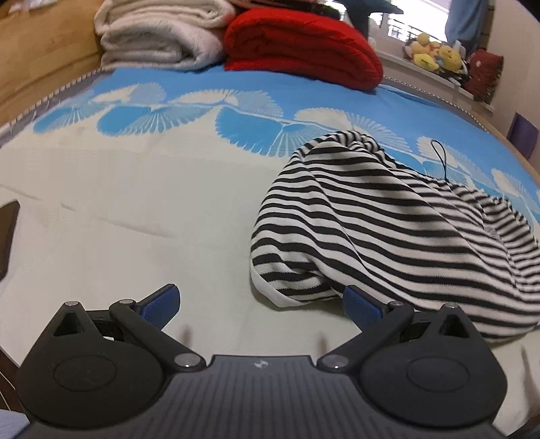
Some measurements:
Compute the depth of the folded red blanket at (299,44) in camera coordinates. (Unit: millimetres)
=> It's roughly 695 millimetres from the lens.
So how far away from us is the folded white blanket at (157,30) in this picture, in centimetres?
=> Depth: 66.7 centimetres.
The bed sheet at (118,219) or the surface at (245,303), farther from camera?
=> The bed sheet at (118,219).
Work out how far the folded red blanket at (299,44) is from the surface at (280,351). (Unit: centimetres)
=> Around 89.6 centimetres, point to point.
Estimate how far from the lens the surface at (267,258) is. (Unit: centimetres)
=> That's 21.7 centimetres.
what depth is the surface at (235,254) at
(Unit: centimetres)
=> Close to 26.8 centimetres.
